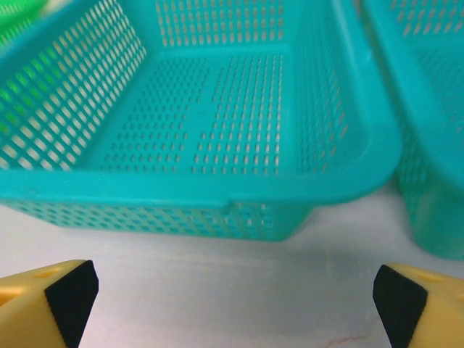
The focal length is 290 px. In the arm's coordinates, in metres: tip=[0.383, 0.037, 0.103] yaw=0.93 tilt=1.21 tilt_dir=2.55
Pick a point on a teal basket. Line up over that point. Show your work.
Teal basket: at (205, 117)
Going straight down, the gripper lands at: (251, 339)
Offset right in the picture ≈ -0.039 m
Offset up in the picture ≈ 0.202 m
Picture right, in the arm's axes = (cos(yaw), sin(yaw)) = (cos(0.93), sin(0.93)) = (0.598, 0.802)
Picture up, in the arm's axes = (-sin(yaw), cos(yaw)) = (-0.802, 0.598)
Move = offset right × picture right + offset up × picture up = -0.039 × (0.598, 0.802) + 0.202 × (-0.802, 0.598) = (-0.185, 0.090) m
Goal = tip + move = (0.383, 0.037) + (-0.185, 0.090) = (0.198, 0.127) m
Distance to move = √((-0.185)² + 0.090²) = 0.206 m
Already lined up (within 0.02 m)? 0.206 ≥ 0.02, so no
